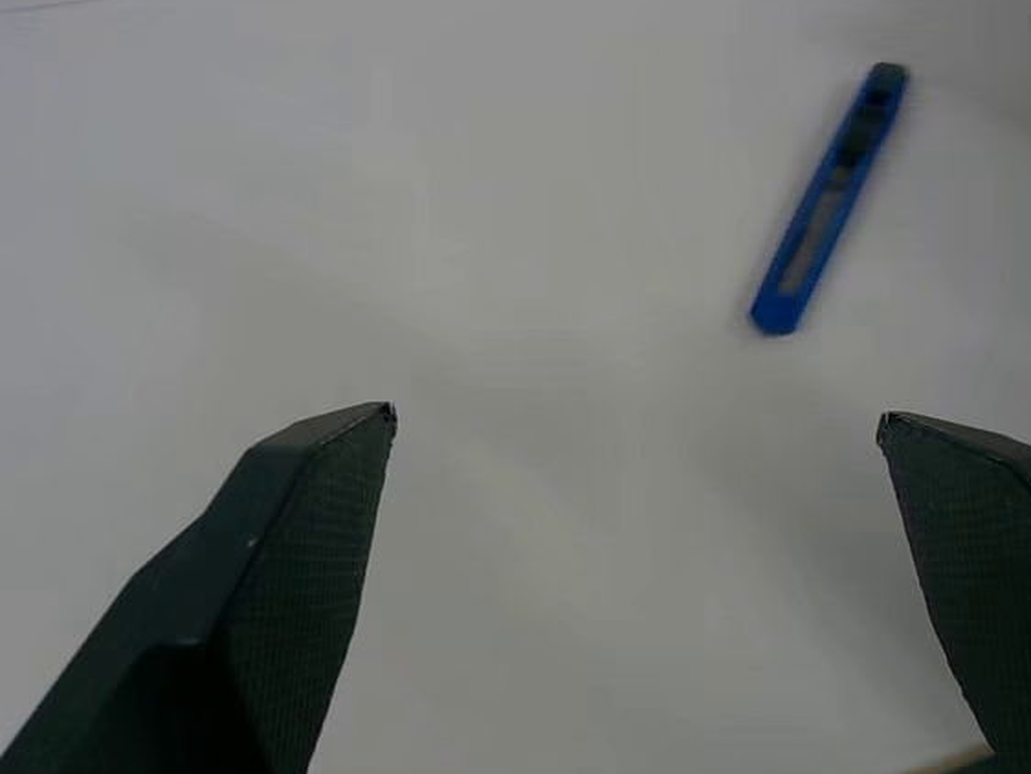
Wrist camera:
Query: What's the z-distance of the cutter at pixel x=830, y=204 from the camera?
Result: About 9 inches.
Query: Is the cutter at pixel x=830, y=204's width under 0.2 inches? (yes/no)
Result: no
